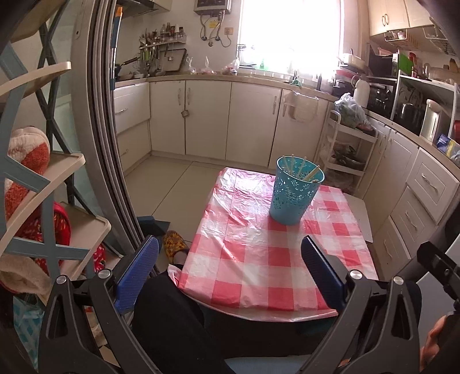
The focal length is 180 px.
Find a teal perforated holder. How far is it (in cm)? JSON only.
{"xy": [296, 193], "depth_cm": 40.3}
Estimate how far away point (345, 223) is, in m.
0.48
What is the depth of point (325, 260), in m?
0.08
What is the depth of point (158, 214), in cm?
104.6
